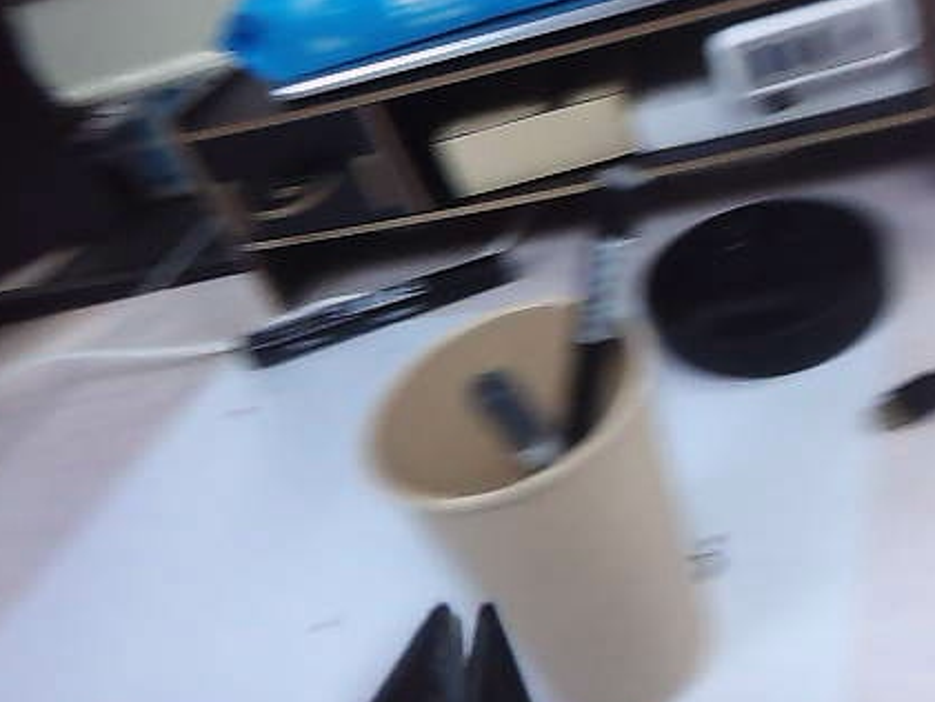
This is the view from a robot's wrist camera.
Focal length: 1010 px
Query: The black round lid on the left side of the tool? Reply YES or NO.
Result: NO
Query: What is the Euclidean distance from the gripper fingertips to the cup (inches)? Digits only.
Result: 5.1
Query: How far in the gripper's pointing direction does the black round lid lie beyond the fingertips (inches)? Digits only.
Result: 10.7
